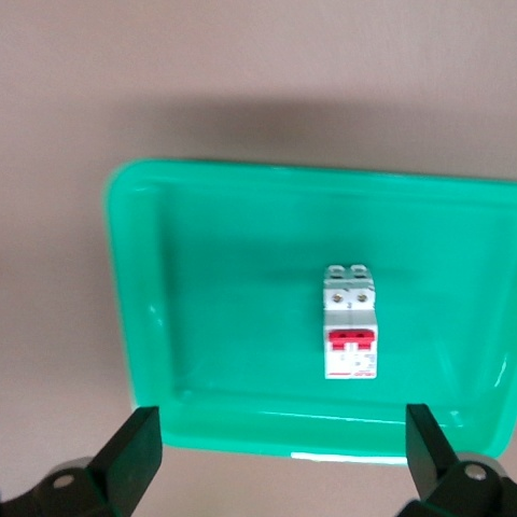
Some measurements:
Can you tell me whether the breaker or the green tray at 136,269 is smaller in real life? Answer in JSON.
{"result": "breaker"}

The green tray at 136,269 doesn't move. Which way, right or left, does the breaker need to travel in the image to reach it? Answer in JSON.
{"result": "left"}

